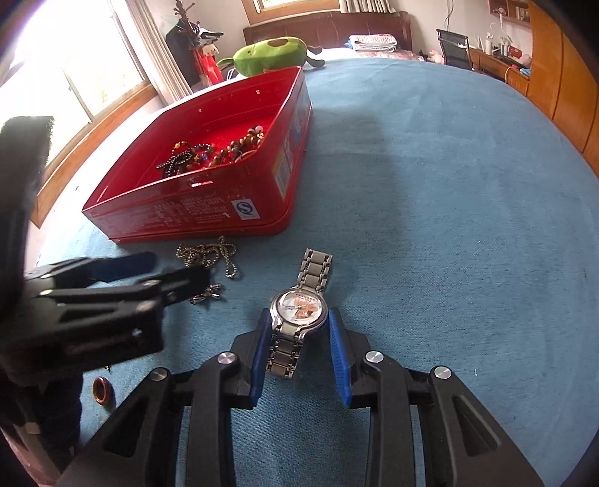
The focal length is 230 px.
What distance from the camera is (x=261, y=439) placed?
0.10 meters

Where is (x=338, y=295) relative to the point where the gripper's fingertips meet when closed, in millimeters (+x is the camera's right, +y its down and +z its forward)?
(23, -12, 9)

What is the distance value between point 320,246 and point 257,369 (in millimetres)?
100

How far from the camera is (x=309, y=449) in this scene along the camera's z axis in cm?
9.5

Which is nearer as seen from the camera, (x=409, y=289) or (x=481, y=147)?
(x=409, y=289)

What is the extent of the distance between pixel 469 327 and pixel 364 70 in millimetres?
503

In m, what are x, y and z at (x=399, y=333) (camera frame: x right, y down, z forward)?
(0.058, 0.045, 0.118)

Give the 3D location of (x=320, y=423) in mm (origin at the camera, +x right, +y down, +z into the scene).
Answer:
(12, 92, 102)

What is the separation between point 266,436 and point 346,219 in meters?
0.16

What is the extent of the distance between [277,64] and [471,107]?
413 millimetres

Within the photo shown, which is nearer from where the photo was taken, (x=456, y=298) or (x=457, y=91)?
(x=456, y=298)

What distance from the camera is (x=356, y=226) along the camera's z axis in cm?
16.1

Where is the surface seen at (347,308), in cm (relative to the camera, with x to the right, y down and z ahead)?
(2.9, 3.1, 13.3)

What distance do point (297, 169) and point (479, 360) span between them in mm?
203

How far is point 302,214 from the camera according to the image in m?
0.18

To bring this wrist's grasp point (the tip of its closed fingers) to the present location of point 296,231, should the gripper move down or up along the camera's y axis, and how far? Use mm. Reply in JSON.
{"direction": "up", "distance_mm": 55}

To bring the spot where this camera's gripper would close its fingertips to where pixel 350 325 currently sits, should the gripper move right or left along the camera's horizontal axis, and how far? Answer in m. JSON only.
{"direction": "right", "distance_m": 0.029}

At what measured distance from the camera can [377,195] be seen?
0.560ft

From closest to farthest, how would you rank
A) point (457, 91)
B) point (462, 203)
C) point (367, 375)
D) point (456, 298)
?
point (367, 375) → point (456, 298) → point (462, 203) → point (457, 91)

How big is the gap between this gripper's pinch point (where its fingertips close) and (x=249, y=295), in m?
0.04

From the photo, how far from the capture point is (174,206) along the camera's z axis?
153mm

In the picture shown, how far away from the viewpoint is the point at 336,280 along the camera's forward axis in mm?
144

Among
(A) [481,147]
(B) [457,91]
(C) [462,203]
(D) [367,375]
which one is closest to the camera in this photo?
(D) [367,375]

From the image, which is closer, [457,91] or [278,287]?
[278,287]

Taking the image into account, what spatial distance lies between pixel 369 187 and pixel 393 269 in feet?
0.24

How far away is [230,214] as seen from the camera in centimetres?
15.5

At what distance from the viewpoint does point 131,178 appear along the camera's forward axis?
254mm
